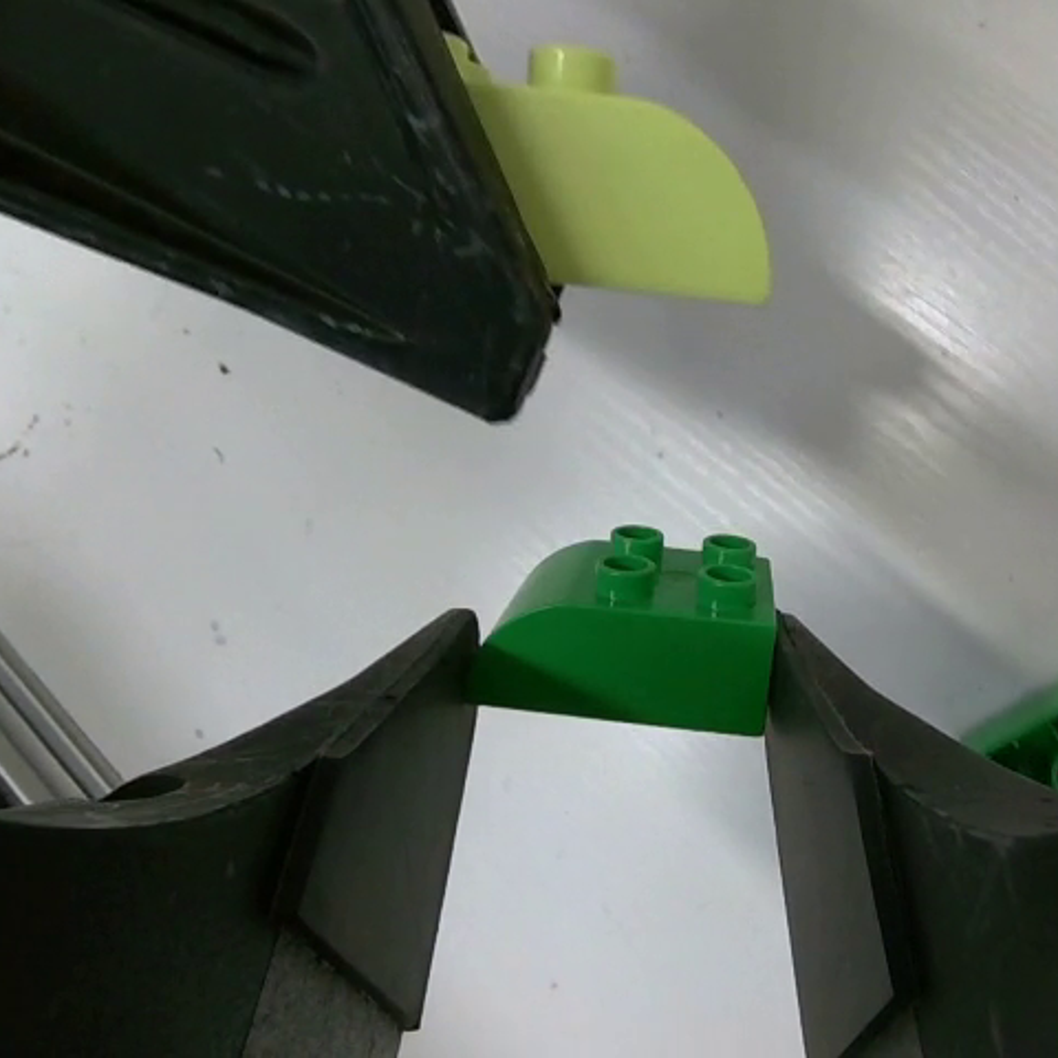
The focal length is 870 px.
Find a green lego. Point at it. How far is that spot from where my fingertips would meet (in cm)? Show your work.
Where the fingertips would meet: at (618, 634), depth ≈ 14.9 cm
Green lego: at (635, 629), depth ≈ 12.9 cm
Forward = object depth - fingertip depth = 12.9 - 14.9 = -2.0 cm
Right of the fingertips ≈ 0.3 cm
Down from the fingertips ≈ -0.3 cm
Straight-line distance = sqrt(forward^2 + right^2 + down^2) = sqrt((-2.0)^2 + 0.3^2 + (-0.3)^2) = 2.0 cm
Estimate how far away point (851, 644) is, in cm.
22.3
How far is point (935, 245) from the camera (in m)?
0.207
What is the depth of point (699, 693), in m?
0.131
